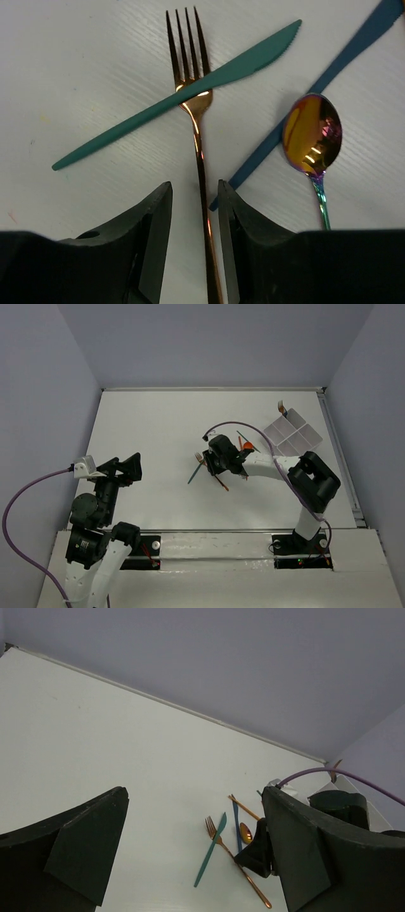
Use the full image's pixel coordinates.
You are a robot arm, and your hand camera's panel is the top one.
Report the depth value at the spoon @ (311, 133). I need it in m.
0.139 meters
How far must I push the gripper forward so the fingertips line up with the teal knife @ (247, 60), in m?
0.061 meters
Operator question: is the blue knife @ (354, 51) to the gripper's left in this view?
No
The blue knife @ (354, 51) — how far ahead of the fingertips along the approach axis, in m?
0.059 meters
